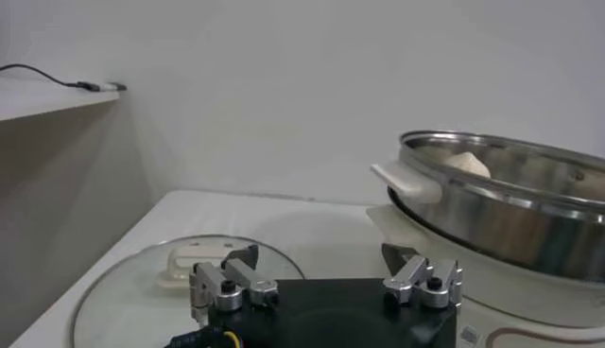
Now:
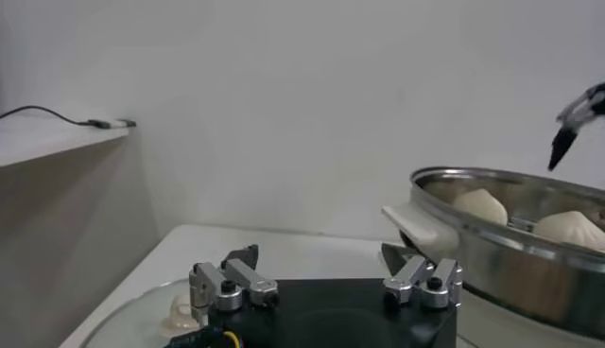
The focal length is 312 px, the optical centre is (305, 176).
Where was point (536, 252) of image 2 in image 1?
[515, 202]
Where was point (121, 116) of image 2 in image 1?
[111, 79]
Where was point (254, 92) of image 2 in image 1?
[246, 55]
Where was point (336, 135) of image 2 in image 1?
[327, 101]
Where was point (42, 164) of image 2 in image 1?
[28, 127]
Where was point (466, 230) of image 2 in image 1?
[451, 184]
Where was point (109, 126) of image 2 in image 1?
[99, 88]
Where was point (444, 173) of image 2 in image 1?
[432, 137]
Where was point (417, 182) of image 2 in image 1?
[406, 143]
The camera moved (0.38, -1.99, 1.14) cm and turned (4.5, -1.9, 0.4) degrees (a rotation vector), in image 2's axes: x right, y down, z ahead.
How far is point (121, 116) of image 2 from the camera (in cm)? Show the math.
Match in image 1: (111, 79)
Lens distortion: small
Corrected for the turn = (111, 79) rotated by (-4.5, 1.9, -0.4) degrees = (128, 108)
Disparity in y = 108 - 116 = -8 px, too small to triangulate
Depth: about 64.4 cm
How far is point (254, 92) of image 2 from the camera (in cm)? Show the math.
Match in image 1: (246, 55)
Lens distortion: small
Corrected for the turn = (246, 55) rotated by (-4.5, 1.9, -0.4) degrees = (257, 83)
Disparity in y = 83 - 92 = -9 px, too small to triangulate
Depth: about 62.8 cm
